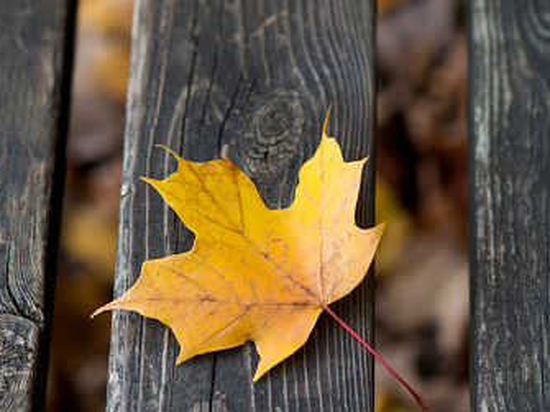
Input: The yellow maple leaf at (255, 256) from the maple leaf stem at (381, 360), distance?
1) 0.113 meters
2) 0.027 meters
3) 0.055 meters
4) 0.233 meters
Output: 3
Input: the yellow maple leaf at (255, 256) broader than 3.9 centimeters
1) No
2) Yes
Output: 2
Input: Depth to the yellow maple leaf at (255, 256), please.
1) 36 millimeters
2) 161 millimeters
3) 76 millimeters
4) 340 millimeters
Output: 4
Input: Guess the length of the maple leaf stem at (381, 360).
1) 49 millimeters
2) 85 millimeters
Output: 1
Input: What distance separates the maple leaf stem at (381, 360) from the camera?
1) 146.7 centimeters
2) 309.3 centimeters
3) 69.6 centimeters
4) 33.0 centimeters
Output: 4
